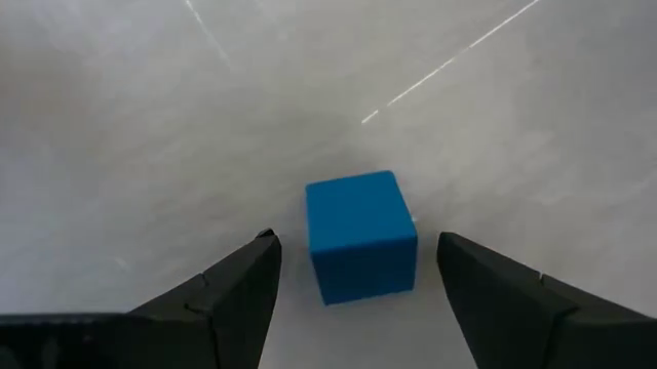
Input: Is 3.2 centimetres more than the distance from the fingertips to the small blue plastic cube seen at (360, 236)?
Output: Yes
